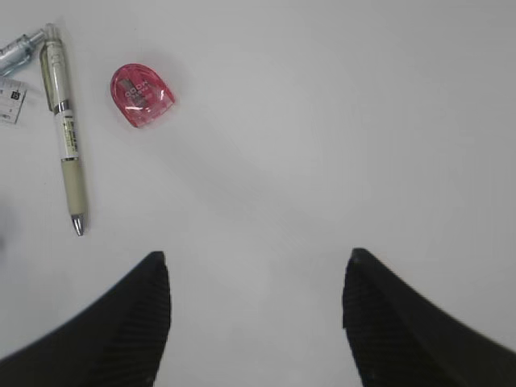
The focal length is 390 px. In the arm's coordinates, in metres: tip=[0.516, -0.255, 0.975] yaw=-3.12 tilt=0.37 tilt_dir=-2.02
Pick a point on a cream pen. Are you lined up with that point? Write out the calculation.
Cream pen: pixel (65, 137)
Going straight down, the gripper lands at: (209, 186)
Offset right in the image ≈ -0.099 m
Offset up in the image ≈ 0.038 m
Image right, in the arm's axes = (cos(yaw), sin(yaw)) = (cos(-3.12), sin(-3.12)) = (-1.000, -0.022)
Image up, in the arm's axes = (-sin(yaw), cos(yaw)) = (0.022, -1.000)
Move = offset right * image right + offset up * image up = -0.099 * (-1.000, -0.022) + 0.038 * (0.022, -1.000) = (0.100, -0.036) m
Goal = tip + move = (0.516, -0.255) + (0.100, -0.036) = (0.616, -0.291) m
Distance to move = sqrt(0.100^2 + (-0.036)^2) = 0.106 m
Lined up (within 0.02 m)? 0.106 >= 0.02, so no
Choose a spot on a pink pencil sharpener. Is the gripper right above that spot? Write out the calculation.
Pink pencil sharpener: pixel (143, 96)
Going straight down, the gripper lands at: (209, 186)
Offset right in the image ≈ -0.046 m
Offset up in the image ≈ 0.068 m
Image right, in the arm's axes = (cos(yaw), sin(yaw)) = (cos(-3.12), sin(-3.12)) = (-1.000, -0.022)
Image up, in the arm's axes = (-sin(yaw), cos(yaw)) = (0.022, -1.000)
Move = offset right * image right + offset up * image up = -0.046 * (-1.000, -0.022) + 0.068 * (0.022, -1.000) = (0.047, -0.067) m
Goal = tip + move = (0.516, -0.255) + (0.047, -0.067) = (0.563, -0.322) m
Distance to move = sqrt(0.047^2 + (-0.067)^2) = 0.082 m
Lined up (within 0.02 m)? 0.082 >= 0.02, so no
